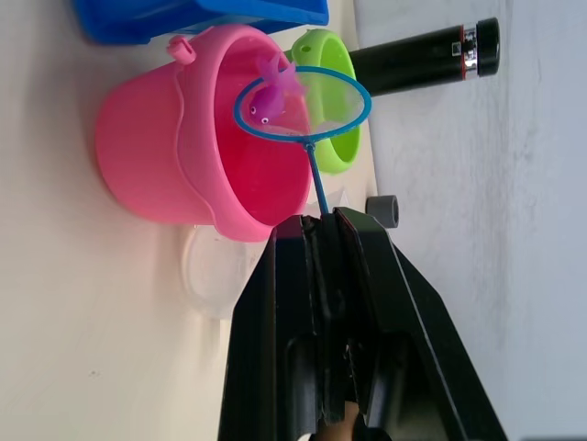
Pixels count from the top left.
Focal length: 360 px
How far is pixel [122, 322] away from pixel [437, 150]? No need to be exact. Answer in a sentence. The 3D distance between pixel [122, 322] and pixel [437, 150] comes to 0.65 m.
How far is pixel [52, 352] away from pixel [141, 248]? No need to be exact. Answer in a sentence. The 3D distance between pixel [52, 352] and pixel [141, 248] comes to 0.07 m.
How far is pixel [65, 150] away from pixel [489, 292]? No need to be exact. Answer in a sentence. The 3D distance between pixel [65, 150] and pixel [489, 292] comes to 0.82 m.
